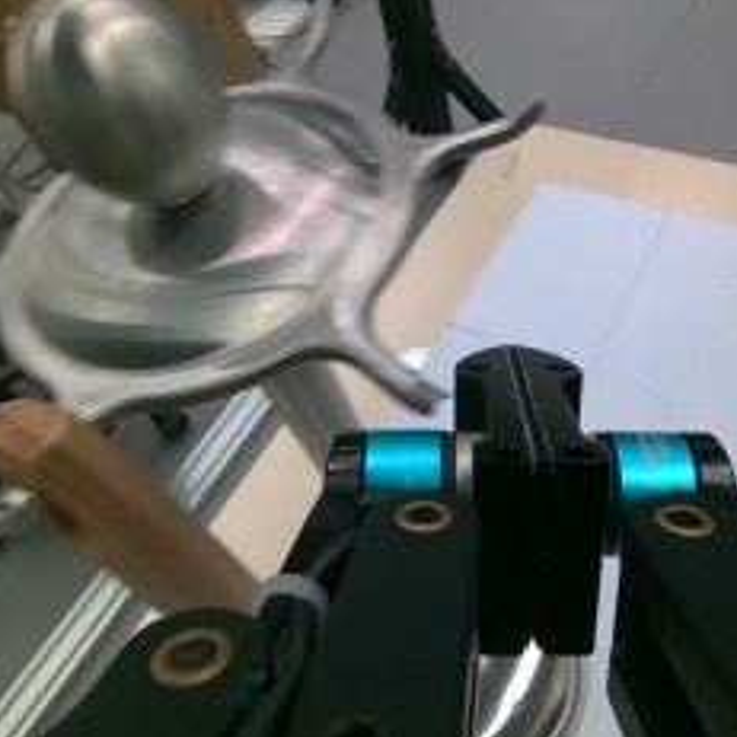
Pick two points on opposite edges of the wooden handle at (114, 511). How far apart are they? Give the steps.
True span ≈ 1.7 cm
Endpoints: (83, 548), (149, 470)
Span in the image = √((149 - 83)² + (548 - 470)²) = 102 px
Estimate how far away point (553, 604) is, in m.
0.086
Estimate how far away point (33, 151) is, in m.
1.952
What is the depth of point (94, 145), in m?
0.107
